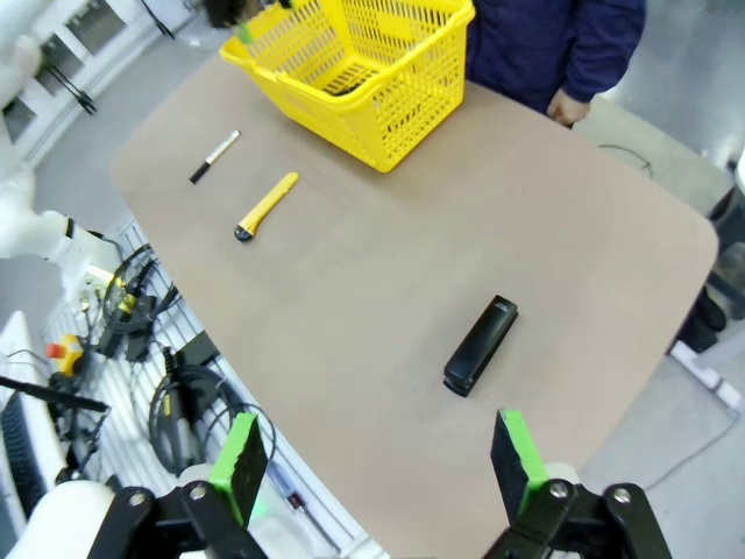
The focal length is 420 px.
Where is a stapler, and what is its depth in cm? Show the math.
Location: (480, 346)
Edges: (450, 390), (507, 300)
Size in the image = sqrt((507 - 450)**2 + (390 - 300)**2) = 107 px
Actual size ~ 11.7 cm
Depth = focal length * actual size / size in the image = 420 * 11.7 / 107 = 45.9 cm
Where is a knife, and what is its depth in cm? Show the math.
Location: (267, 207)
Edges: (239, 239), (291, 172)
Size in the image = sqrt((291 - 239)**2 + (239 - 172)**2) = 85 px
Actual size ~ 14.4 cm
Depth = focal length * actual size / size in the image = 420 * 14.4 / 85 = 71.2 cm
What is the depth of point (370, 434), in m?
0.509
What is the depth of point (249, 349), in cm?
63.4
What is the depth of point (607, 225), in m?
0.465
